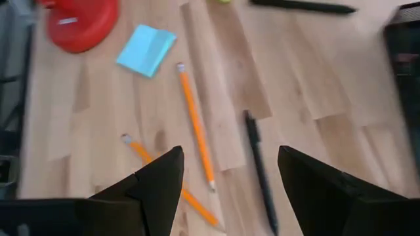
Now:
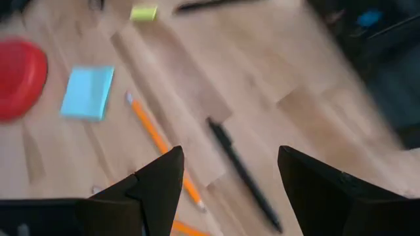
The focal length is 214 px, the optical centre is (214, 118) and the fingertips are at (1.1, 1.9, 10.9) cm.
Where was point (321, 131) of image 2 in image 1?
[349, 161]
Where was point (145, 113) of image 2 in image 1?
[190, 86]
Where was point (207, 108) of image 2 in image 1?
[247, 101]
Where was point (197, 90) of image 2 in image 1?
[243, 81]
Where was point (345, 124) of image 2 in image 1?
[376, 163]
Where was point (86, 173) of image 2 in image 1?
[122, 118]
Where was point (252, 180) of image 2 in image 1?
[266, 180]
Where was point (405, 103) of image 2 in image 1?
out of view
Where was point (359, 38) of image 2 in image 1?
[417, 85]
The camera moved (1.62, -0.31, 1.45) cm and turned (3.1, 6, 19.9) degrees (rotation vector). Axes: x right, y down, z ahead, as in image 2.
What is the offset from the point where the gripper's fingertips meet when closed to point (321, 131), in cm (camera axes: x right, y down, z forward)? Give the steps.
Match in image 1: (349, 161)
Lens distortion: small
With the camera's turn undone = (349, 161) rotated by (-3.1, -6, -19.9) degrees = (329, 128)
Disparity in x = 329 − 321 = 8 px, too small to triangulate
Estimated depth ≈ 22.6 cm
Right of the camera = (x − centre x) × depth / focal length = (321 − 214) × 22.6 / 214 = 11.3 cm
Down from the camera = (y − centre y) × depth / focal length = (131 − 118) × 22.6 / 214 = 1.4 cm
From the fingertips = (right, down, depth) − fingertips = (11.3, 1.4, 22.6) − (1.1, 1.9, 10.9) = (10.2, -0.5, 11.7) cm
If I closed now, would that point be between the fingertips? no
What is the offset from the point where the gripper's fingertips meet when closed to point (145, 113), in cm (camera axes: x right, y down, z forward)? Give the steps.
Match in image 1: (190, 86)
Lens distortion: small
With the camera's turn undone = (190, 86) rotated by (-3.1, -6, -19.9) degrees = (160, 111)
Disparity in x = 160 − 145 = 15 px
Pixels from centre = 160 − 214 = -54 px
Depth = (focal length × move right − pixels from centre × move ahead) / disparity = (214 × 1.62 − (-54) × 1.45) / 15 = (346.68 − (-78.3)) / 15 = 424.98 / 15 = 28.3 cm
Right of the camera = (x − centre x) × depth / focal length = (145 − 214) × 28.3 / 214 = -9.1 cm
Down from the camera = (y − centre y) × depth / focal length = (113 − 118) × 28.3 / 214 = -0.7 cm
From the fingertips = (right, down, depth) − fingertips = (-9.1, -0.7, 28.3) − (1.1, 1.9, 10.9) = (-10.2, -2.6, 17.4) cm
If I closed now, would that point be between the fingertips? no
